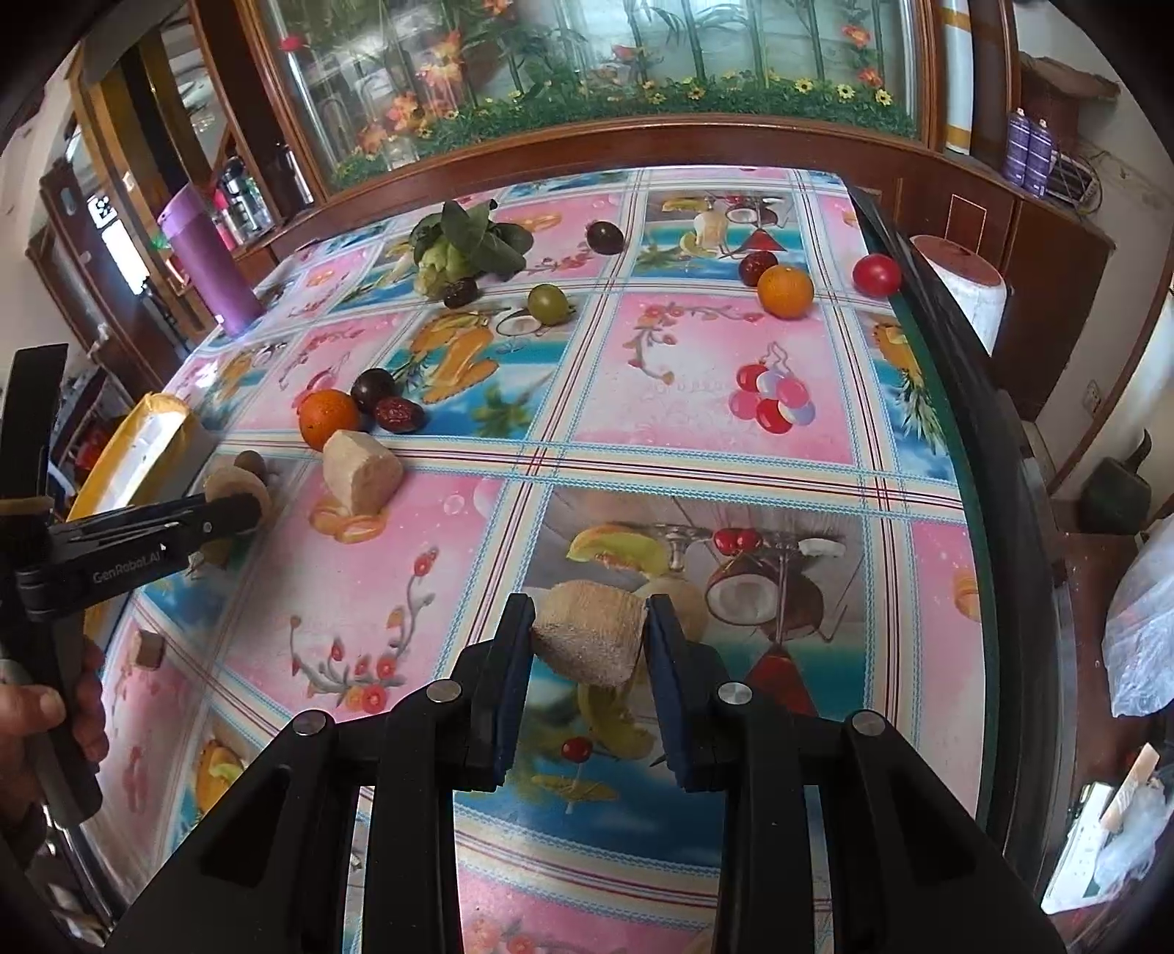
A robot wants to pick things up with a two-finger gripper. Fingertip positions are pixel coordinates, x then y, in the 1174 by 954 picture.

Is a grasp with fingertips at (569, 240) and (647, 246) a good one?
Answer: Yes

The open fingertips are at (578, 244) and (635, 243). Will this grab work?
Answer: Yes

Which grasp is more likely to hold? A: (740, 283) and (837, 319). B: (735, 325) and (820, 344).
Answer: A

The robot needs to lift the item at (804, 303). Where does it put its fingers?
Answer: [[732, 294], [836, 307]]

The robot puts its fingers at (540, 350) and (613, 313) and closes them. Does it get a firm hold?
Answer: No

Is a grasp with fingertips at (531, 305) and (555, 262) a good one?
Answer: No

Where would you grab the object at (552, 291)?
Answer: [[530, 329], [570, 298]]

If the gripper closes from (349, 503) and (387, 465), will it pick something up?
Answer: No

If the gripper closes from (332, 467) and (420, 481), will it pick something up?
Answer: Yes

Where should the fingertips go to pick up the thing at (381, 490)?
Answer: [[319, 538], [418, 432]]

